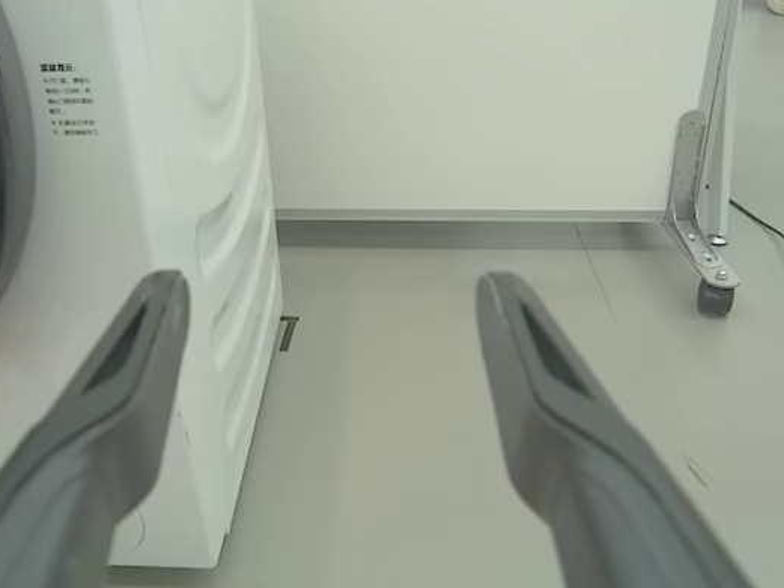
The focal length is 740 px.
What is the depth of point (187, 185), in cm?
54.0
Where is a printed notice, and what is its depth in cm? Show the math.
Location: (66, 86)
Edges: (64, 63), (75, 136)
Apparent size = sqrt((75 - 64)^2 + (136 - 63)^2) = 74 px
Actual size ≈ 4.1 cm
Distance = focal length * actual size / apparent size = 740 * 4.1 / 74 = 41.0 cm
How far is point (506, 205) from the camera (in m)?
1.070
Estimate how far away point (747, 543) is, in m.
0.635
